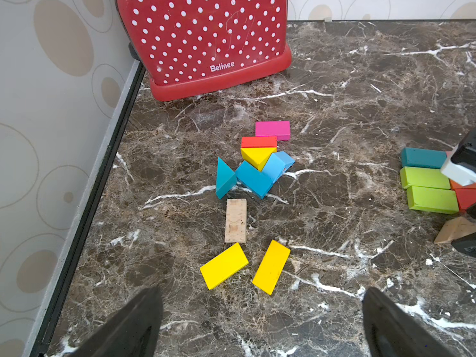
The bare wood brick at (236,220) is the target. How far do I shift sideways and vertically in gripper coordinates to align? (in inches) Move the gripper 1.3 in left and 4.2 in down.
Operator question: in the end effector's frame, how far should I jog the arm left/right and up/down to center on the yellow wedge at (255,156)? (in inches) The sideways and vertical offset from the gripper's axis to the yellow wedge at (255,156) is 0.2 in left and 1.5 in down.
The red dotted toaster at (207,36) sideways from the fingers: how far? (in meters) Estimate: 0.080 m left.
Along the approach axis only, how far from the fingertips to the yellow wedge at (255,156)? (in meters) It's 0.253 m.
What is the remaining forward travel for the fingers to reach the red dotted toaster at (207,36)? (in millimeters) The red dotted toaster at (207,36): 328 mm.
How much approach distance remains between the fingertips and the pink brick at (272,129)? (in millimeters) About 304 mm.
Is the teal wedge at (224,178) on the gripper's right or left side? Left, judging by the image.
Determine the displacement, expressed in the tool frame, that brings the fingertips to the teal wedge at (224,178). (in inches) Measured from the fingertips in the gripper's frame, the teal wedge at (224,178) lies 2.1 in left, 2.4 in down and 8.9 in forward.
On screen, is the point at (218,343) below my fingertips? Yes.
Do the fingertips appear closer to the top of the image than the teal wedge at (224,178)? No.
